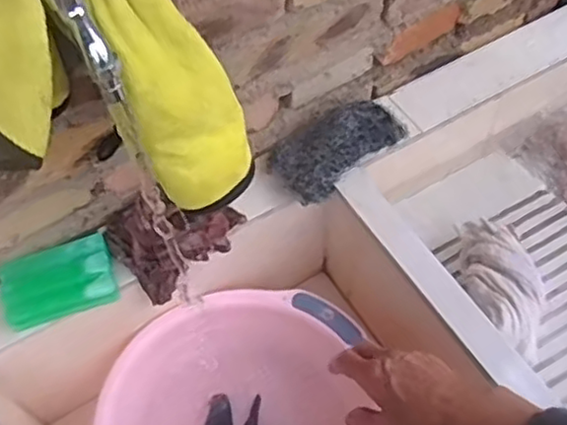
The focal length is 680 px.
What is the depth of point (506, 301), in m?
0.692
